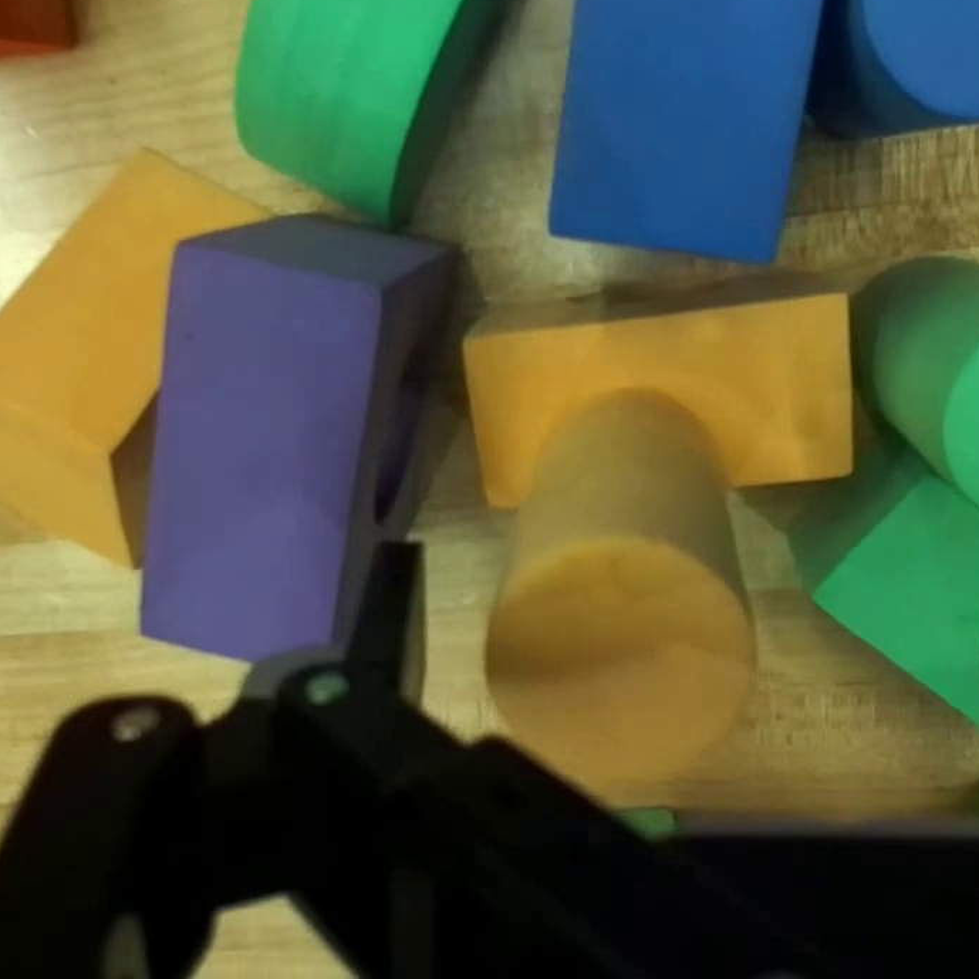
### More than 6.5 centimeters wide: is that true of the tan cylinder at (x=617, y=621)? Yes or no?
No

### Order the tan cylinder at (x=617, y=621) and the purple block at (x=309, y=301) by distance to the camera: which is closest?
tan cylinder

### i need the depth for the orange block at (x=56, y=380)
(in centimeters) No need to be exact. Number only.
21

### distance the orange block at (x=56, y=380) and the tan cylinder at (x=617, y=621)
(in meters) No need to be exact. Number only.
0.14

